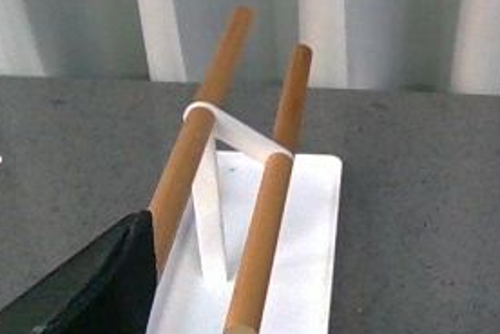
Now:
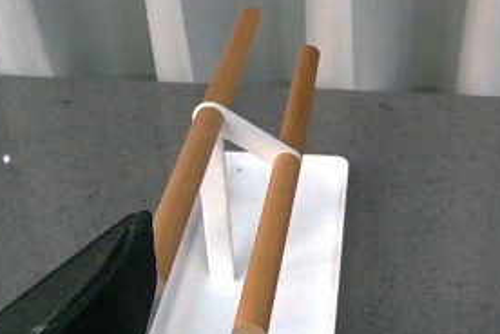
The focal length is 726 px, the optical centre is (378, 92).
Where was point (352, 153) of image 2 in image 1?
[345, 152]
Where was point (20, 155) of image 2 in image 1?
[13, 155]
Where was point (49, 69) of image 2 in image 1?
[42, 70]
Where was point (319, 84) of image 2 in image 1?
[312, 83]
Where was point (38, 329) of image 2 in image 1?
on the gripper
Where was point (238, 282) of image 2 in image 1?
[230, 282]
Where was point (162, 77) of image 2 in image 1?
[155, 76]
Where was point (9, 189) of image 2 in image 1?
[2, 190]
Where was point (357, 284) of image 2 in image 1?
[351, 283]
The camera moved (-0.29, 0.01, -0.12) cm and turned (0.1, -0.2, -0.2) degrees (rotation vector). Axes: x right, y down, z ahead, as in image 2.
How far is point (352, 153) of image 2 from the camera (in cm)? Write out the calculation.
Same point in image 1: (345, 152)
Lens distortion: small
Without the rotation = (345, 152) rotated by (-0.1, 0.2, 0.2) degrees = (347, 153)
Shift in x = 347 - 352 = -5 px, too small to triangulate
Depth ~ 60.5 cm
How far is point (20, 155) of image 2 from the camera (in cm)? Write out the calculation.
Same point in image 1: (13, 155)
Lens distortion: small
Without the rotation = (13, 155) rotated by (-0.1, 0.2, 0.2) degrees = (16, 155)
Shift in x = 16 - 20 = -4 px, too small to triangulate
Depth ~ 57.8 cm
